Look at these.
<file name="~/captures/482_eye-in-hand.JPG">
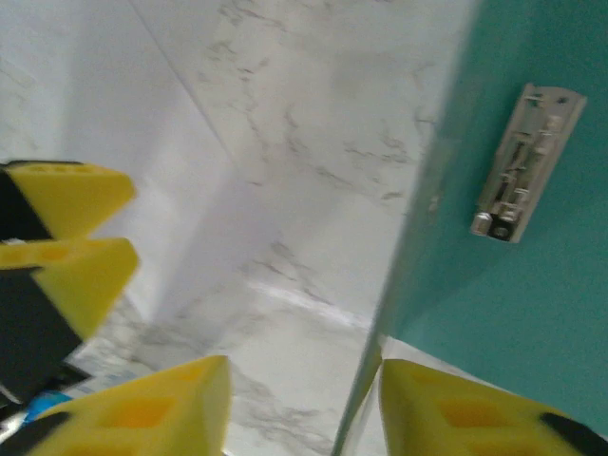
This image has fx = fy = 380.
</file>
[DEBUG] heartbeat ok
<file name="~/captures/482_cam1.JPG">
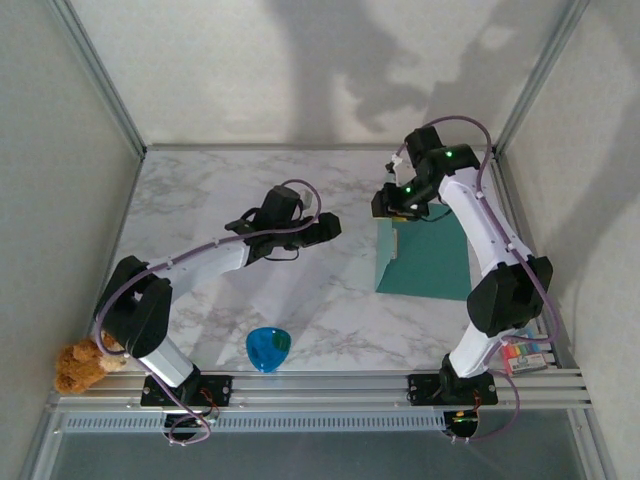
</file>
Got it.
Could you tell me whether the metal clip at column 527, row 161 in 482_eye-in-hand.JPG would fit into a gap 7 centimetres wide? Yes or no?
yes

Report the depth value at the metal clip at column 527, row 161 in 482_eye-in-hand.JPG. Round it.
24 centimetres

